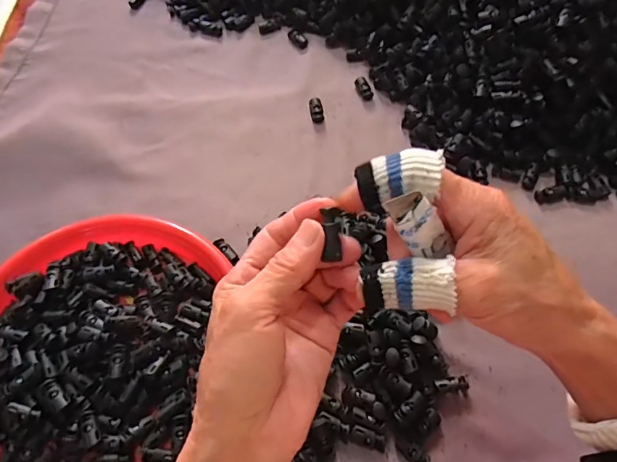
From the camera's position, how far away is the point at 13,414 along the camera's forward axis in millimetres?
348

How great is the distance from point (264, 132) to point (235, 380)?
34.0cm

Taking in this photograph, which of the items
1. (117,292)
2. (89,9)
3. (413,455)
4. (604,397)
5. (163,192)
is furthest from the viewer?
(89,9)

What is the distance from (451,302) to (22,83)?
560mm

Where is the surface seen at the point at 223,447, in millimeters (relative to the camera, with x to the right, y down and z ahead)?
(-38, 97, 199)

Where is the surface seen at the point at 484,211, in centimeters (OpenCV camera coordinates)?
(8.1, -0.9, 20.6)

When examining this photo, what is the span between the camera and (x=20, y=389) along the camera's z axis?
0.357m

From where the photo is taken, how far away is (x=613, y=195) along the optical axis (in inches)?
17.26

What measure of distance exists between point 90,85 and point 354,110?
306 millimetres

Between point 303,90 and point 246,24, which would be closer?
point 303,90

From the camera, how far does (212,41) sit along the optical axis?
21.85 inches

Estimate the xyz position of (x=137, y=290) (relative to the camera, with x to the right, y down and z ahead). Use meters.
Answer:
(-0.158, 0.055, 0.412)

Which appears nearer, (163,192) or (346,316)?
(346,316)

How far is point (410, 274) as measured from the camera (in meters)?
0.208

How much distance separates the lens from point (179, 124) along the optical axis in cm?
49.5

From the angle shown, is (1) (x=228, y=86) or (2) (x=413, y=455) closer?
(2) (x=413, y=455)

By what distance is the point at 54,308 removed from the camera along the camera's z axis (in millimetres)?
394

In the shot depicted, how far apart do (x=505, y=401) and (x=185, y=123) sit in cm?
41.4

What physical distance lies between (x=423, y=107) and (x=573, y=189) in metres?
0.170

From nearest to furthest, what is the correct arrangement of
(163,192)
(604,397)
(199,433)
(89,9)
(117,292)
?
(199,433)
(604,397)
(117,292)
(163,192)
(89,9)

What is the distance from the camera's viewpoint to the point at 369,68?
0.521 metres

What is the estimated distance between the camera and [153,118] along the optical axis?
49.7cm

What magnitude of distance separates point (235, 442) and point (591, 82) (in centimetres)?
46.3
